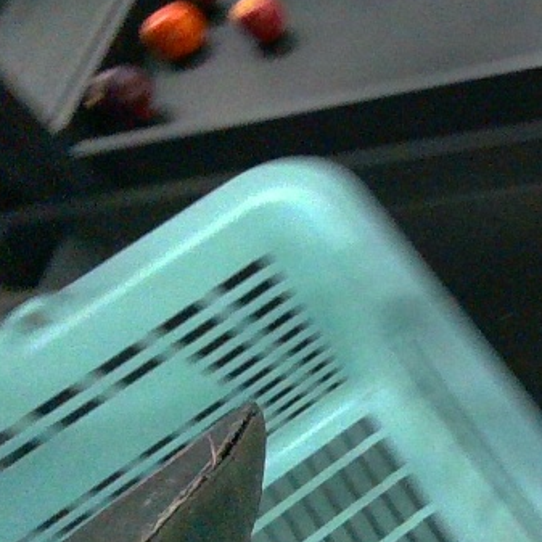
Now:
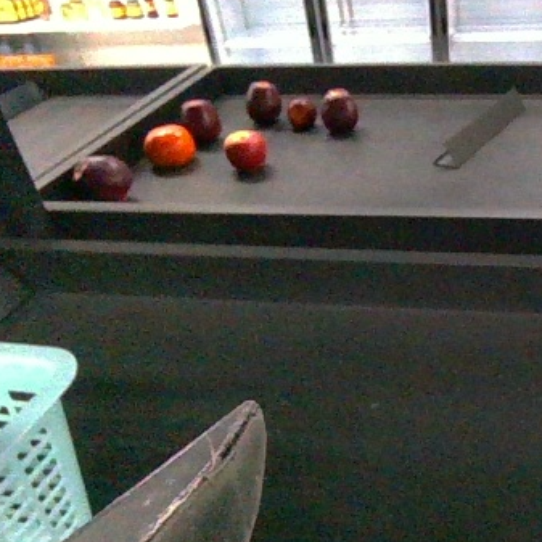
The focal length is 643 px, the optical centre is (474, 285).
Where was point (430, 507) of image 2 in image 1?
out of view
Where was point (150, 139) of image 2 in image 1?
[150, 28]
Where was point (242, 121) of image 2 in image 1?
out of view
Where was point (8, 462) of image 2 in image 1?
hidden
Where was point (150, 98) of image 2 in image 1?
out of view
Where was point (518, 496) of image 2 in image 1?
out of view
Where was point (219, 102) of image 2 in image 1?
out of view
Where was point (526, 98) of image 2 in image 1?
out of view
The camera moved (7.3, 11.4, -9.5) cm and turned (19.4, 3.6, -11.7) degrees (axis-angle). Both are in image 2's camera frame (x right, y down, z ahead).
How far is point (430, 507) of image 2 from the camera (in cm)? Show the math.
Match in image 1: out of view, so can't triangulate
Depth ≈ 57.3 cm
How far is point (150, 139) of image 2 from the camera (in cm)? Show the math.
Match in image 1: (150, 28)
Lens distortion: small
Without the rotation = (150, 28) rotated by (-19.4, -3.6, 11.7) degrees = (164, 194)
Disparity in y = 194 - 139 = 55 px
Pixels from centre = 194 - 285 = -91 px
Depth = (focal length * move down - pixels from centre * move ahead) / disparity = (643 * 11.4 - (-91) * (-9.5)) / 55 = (7330.2 - 864.5) / 55 = 6465.7 / 55 = 117.6 cm
